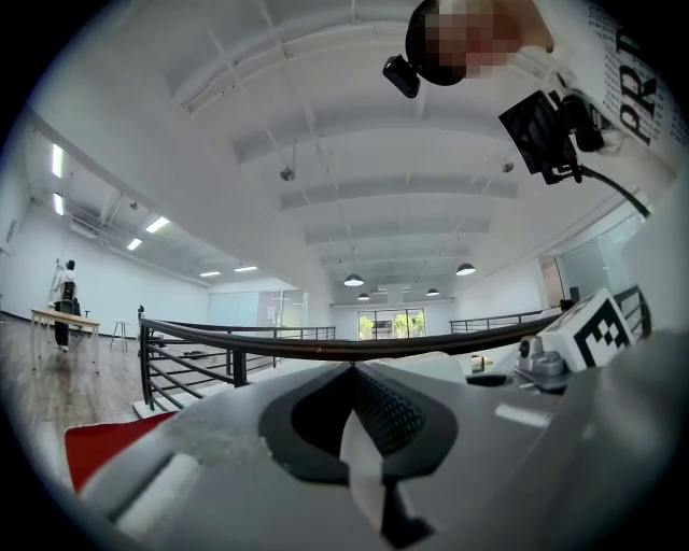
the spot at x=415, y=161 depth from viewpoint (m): 2.299
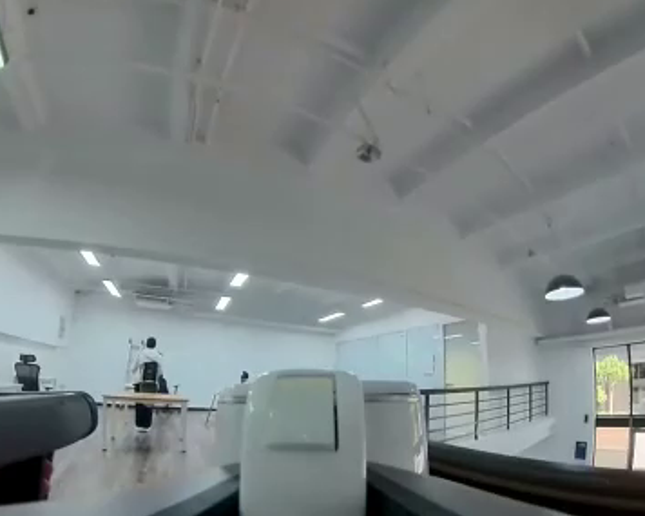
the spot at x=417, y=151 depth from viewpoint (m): 3.113
